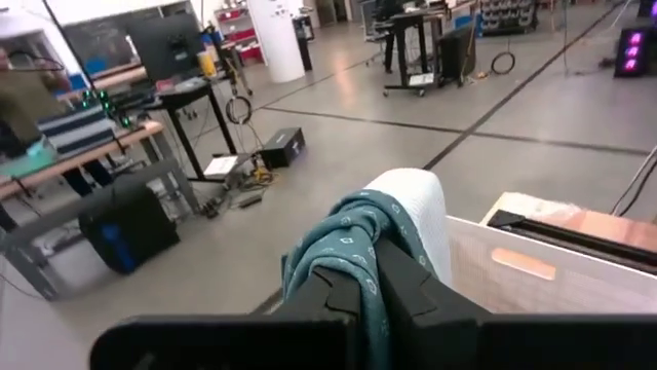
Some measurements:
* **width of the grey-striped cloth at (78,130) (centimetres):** 24.5
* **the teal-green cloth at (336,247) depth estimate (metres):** 0.086
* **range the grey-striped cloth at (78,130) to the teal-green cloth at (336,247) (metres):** 2.610
